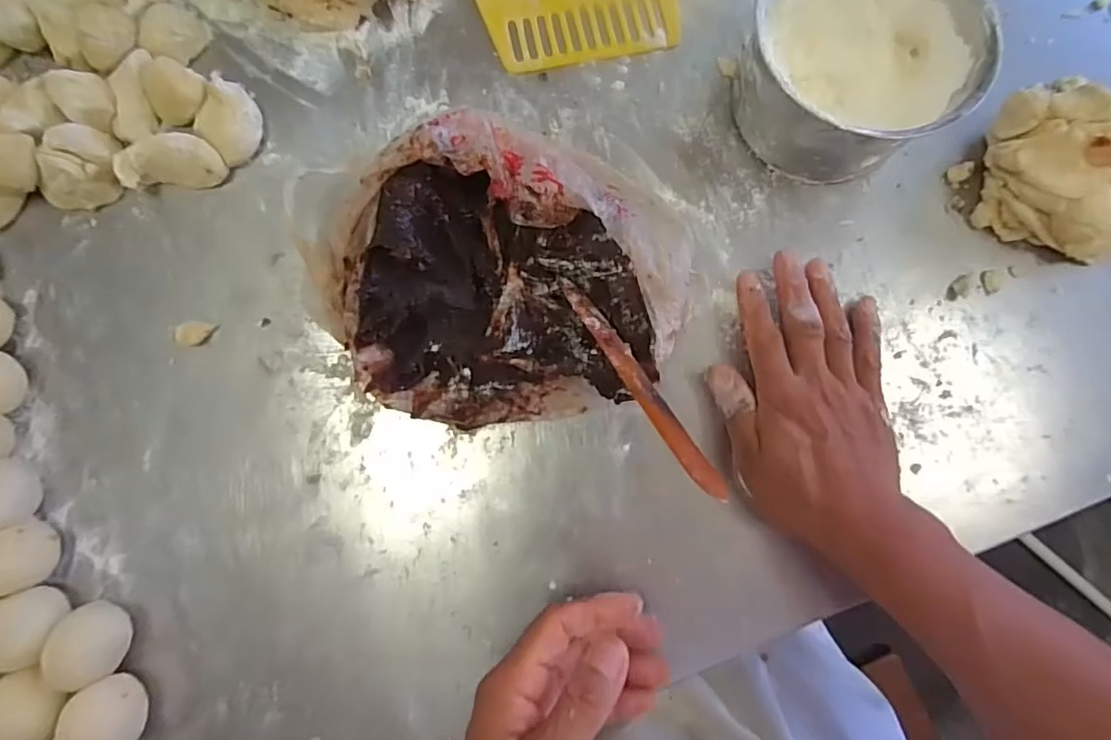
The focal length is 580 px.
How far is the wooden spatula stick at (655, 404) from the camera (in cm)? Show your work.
Opposite edges: (564, 279), (722, 501)
Real size ≈ 16.0 cm
Size in the image = √((722 - 564)² + (501 - 279)²) = 272 px
Depth = focal length · real size / size in the image = 580 · 16.0 / 272 = 34.1 cm
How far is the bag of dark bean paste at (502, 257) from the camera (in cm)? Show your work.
Opposite edges: (317, 272), (691, 269)
Real size ≈ 25.0 cm
Size in the image = √((691 - 317)² + (272 - 269)²) = 374 px
Depth = focal length · real size / size in the image = 580 · 25.0 / 374 = 38.8 cm
